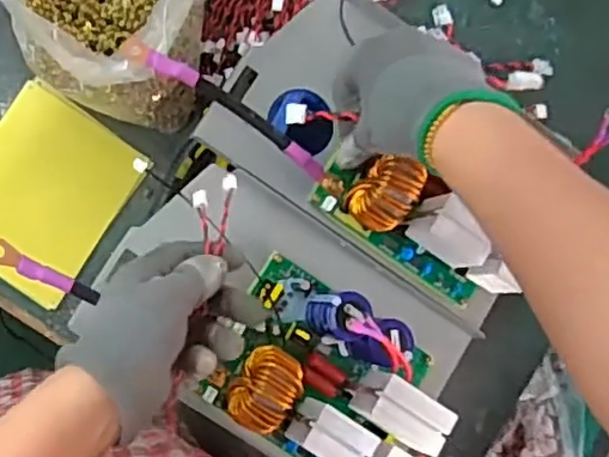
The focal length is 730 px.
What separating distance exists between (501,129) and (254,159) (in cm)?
19.1

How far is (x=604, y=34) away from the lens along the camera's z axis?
0.796 meters

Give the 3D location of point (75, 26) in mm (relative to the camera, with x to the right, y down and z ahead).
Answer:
(-168, -149, 512)

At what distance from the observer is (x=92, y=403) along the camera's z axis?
36.0 centimetres

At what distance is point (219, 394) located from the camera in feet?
1.730

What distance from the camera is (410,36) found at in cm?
48.0

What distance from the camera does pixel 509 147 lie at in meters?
0.422

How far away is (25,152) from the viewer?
1.893 feet

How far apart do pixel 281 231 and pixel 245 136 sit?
0.253 ft

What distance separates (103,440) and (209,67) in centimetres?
36.5

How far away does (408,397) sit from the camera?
513 millimetres

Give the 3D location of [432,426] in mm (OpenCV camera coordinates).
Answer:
(80, 133, 516)

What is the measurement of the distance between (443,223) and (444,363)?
0.133 metres

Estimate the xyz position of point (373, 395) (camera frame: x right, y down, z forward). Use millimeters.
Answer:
(42, 113, 513)

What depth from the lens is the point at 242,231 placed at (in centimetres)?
55.7

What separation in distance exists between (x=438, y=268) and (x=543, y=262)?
0.210 metres

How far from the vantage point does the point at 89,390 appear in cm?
36.0
